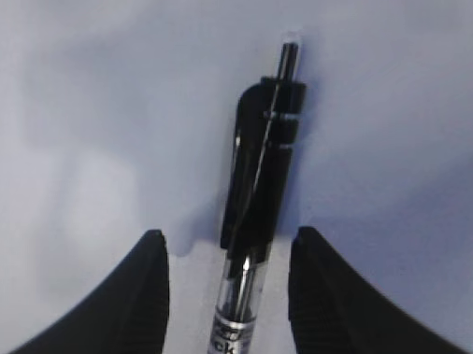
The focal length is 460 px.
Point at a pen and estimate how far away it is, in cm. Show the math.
Location: (255, 219)
Edges: (225, 210), (278, 221)
Apparent span = √((278 − 225)² + (221 − 210)²) = 54 px
True span ≈ 1.4 cm
Depth = focal length × true span / apparent span = 460 × 1.4 / 54 = 11.9 cm
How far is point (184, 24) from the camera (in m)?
0.12
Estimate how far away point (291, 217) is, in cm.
12.8
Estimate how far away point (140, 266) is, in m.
0.10
